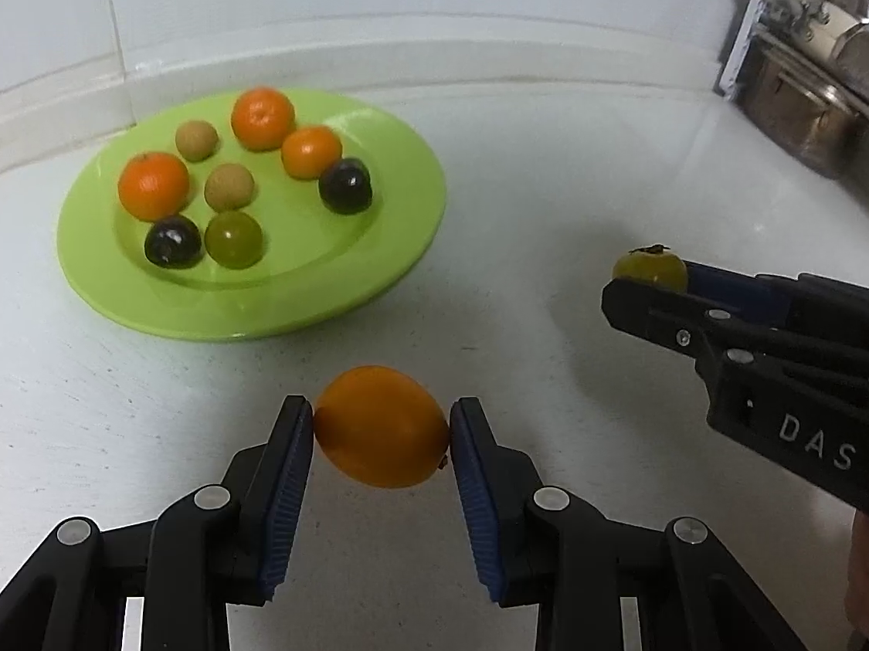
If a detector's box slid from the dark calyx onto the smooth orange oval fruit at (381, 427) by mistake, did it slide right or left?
Left.
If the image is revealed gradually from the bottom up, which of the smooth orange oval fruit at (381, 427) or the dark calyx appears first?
The smooth orange oval fruit.
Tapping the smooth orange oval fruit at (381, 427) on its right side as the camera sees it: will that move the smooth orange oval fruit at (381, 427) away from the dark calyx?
Yes.
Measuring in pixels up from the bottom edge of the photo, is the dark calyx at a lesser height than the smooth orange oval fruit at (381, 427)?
No.
